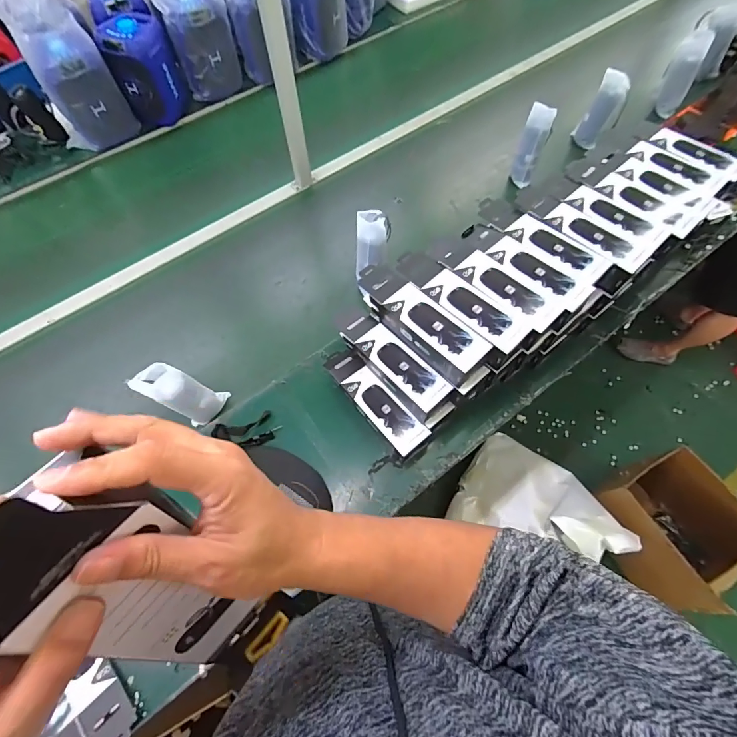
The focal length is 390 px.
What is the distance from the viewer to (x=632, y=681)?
0.199m

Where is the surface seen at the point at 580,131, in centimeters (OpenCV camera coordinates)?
(68.2, -76.4, 125.0)

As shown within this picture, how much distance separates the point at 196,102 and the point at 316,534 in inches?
67.40

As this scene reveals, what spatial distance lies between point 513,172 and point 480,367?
786 millimetres

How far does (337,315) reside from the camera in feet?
3.290

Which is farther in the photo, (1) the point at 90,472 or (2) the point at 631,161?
(2) the point at 631,161

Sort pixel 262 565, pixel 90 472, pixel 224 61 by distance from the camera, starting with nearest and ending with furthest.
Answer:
pixel 90 472 < pixel 262 565 < pixel 224 61

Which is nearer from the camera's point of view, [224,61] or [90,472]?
[90,472]

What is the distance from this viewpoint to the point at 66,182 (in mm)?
1294

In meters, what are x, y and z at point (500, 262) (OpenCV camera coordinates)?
(0.260, -0.208, 0.762)

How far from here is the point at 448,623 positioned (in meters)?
0.290

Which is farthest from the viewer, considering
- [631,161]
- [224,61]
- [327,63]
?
[327,63]

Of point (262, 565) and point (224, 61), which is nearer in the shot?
point (262, 565)

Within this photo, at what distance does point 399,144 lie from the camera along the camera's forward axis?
4.273 ft

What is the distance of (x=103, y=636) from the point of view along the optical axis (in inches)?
8.07

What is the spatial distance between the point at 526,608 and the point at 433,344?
0.463 meters

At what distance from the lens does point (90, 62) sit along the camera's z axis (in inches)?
44.62

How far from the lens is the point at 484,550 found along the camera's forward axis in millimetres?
303

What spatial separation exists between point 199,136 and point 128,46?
11.67 inches

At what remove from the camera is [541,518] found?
1.182 m

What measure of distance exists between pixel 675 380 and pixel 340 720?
1.983 meters

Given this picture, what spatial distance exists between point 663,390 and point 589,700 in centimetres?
189.1

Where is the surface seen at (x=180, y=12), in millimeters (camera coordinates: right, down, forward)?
(-588, -1116, 1214)
